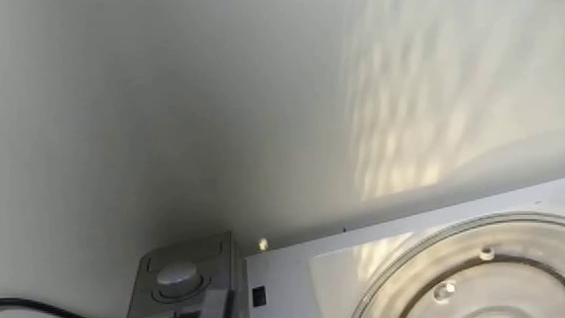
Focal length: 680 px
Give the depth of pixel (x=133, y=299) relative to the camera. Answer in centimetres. About 49 centimetres.
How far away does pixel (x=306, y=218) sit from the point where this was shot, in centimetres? The depth is 58 centimetres.
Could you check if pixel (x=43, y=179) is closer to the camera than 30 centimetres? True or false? False.
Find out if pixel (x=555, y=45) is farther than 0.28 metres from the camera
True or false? True.
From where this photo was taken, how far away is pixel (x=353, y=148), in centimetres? About 56 centimetres.
